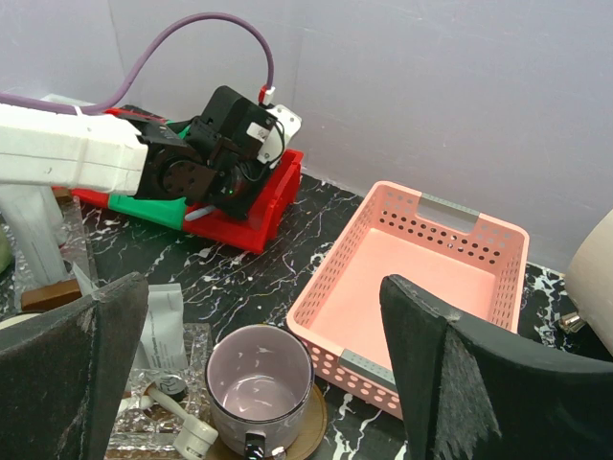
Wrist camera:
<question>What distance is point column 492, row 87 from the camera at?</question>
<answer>Around 21.6 in.</answer>
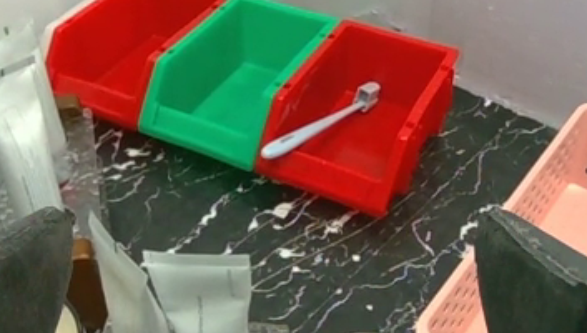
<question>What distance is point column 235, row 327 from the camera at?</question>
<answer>Around 14.0 in.</answer>
